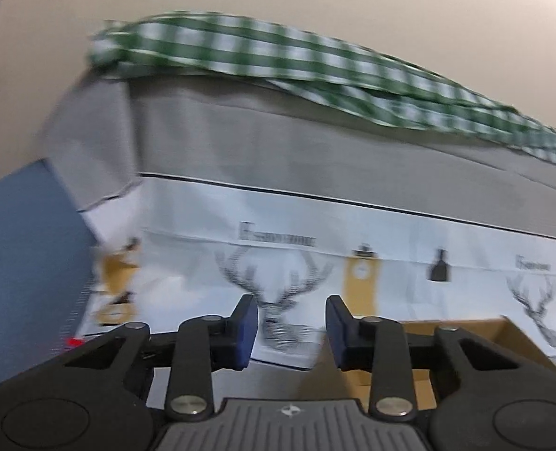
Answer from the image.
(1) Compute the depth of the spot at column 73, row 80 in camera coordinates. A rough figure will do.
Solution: ~61 cm
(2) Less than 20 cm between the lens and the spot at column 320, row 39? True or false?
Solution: False
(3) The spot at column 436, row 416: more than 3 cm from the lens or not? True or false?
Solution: True
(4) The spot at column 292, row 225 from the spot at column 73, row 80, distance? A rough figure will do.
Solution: ~56 cm
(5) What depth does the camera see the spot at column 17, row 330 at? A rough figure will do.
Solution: ~23 cm
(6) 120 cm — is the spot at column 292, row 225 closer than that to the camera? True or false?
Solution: True
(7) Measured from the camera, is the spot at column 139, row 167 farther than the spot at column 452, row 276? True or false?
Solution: False
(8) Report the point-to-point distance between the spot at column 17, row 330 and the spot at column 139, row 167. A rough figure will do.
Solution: ~32 cm
